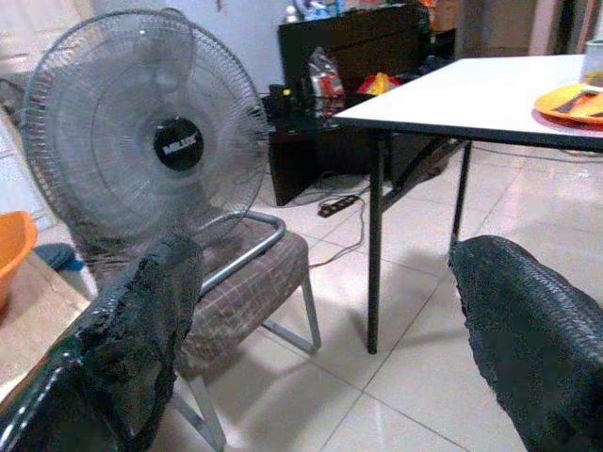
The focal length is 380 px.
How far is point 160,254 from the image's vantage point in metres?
0.083

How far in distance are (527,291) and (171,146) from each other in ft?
2.161

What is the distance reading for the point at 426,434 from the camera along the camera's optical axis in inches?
32.62

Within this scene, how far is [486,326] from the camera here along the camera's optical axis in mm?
85

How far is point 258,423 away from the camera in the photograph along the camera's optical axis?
0.905 metres

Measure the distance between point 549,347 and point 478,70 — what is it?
102.4 centimetres

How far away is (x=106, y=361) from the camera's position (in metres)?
0.061

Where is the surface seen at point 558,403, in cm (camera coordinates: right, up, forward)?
(4.3, -3.0, 6.3)

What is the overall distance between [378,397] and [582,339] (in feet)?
3.110

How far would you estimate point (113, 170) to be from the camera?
62.9cm

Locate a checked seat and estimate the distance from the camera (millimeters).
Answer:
(247, 291), 774 millimeters

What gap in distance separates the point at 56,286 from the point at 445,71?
96.1 cm

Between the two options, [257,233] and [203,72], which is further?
[257,233]

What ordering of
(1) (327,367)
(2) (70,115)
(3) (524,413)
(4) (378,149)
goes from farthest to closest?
(1) (327,367), (4) (378,149), (2) (70,115), (3) (524,413)

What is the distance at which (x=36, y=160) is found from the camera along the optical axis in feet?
1.938

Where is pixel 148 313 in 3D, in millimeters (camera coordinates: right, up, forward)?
(-28, -17, 71)

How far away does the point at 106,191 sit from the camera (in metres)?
0.635

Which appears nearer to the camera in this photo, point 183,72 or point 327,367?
point 183,72
